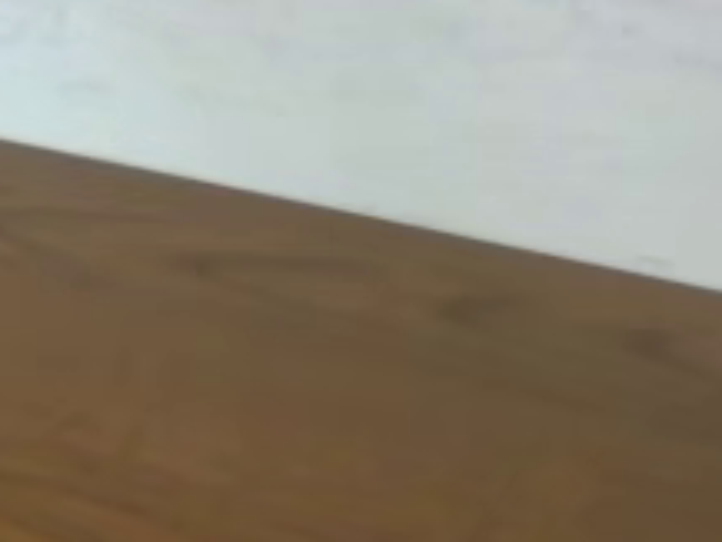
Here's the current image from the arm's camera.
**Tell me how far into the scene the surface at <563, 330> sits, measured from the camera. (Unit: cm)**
approx. 55.3 cm

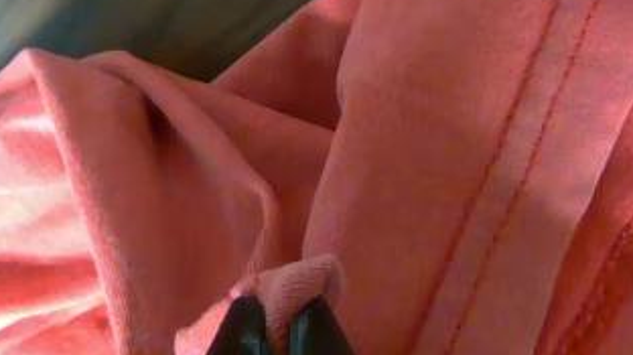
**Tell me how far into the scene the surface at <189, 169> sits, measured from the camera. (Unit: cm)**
approx. 18.9 cm

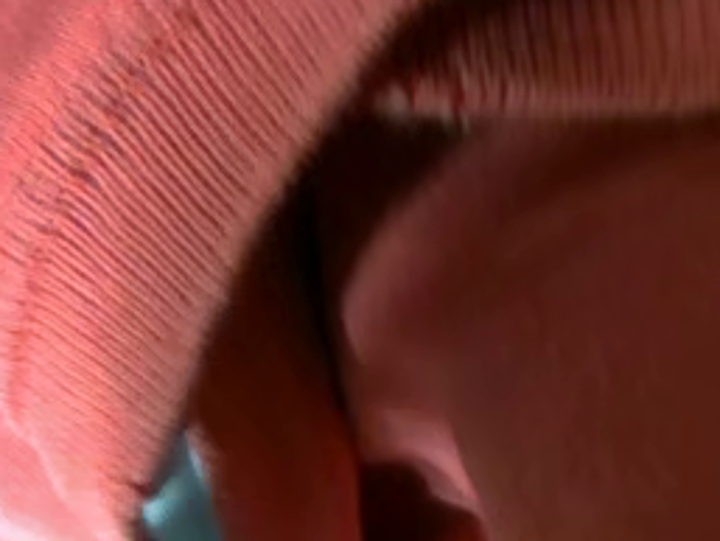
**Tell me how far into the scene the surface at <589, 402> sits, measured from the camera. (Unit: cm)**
approx. 8.0 cm

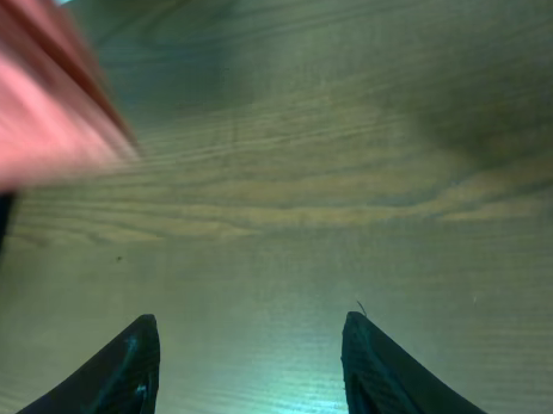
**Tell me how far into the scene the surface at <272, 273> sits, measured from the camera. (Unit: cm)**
approx. 32.8 cm

